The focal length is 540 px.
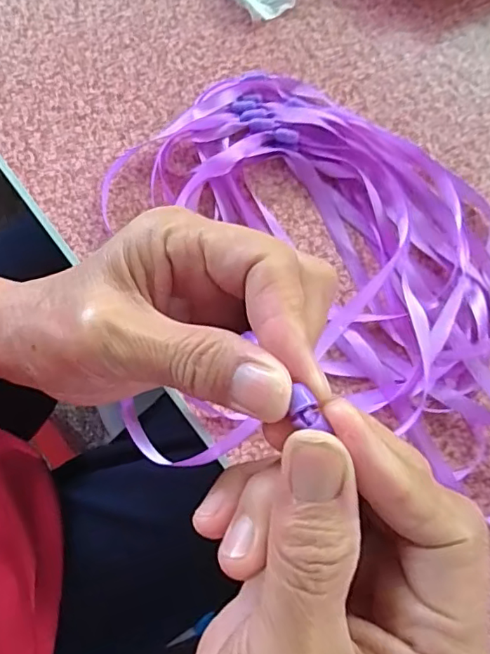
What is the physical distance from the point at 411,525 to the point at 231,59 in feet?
1.09

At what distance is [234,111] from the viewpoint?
1.167 feet

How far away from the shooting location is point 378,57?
38.9 centimetres

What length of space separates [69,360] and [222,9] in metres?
0.32

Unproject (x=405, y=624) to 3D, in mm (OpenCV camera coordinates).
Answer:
(41, 79, 158)

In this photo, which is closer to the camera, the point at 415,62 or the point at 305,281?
the point at 305,281

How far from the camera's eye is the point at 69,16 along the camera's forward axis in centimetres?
36.2

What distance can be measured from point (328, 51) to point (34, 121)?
21.2 centimetres

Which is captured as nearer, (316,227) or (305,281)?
(305,281)

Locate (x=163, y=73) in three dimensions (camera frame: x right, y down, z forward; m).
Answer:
(-0.060, -0.179, 0.365)

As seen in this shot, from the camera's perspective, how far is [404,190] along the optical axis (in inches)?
14.46

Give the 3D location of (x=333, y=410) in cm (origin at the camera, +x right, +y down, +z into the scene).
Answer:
(2.2, 2.3, 15.8)

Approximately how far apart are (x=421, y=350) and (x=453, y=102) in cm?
18.2

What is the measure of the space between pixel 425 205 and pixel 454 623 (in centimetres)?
27.6

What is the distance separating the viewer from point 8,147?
0.34 meters

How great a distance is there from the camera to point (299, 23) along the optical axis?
38.5 cm

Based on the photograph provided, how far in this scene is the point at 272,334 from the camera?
6.35 inches

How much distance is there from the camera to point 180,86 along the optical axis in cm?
36.5

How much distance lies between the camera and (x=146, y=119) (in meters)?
0.36

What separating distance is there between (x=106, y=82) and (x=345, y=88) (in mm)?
166
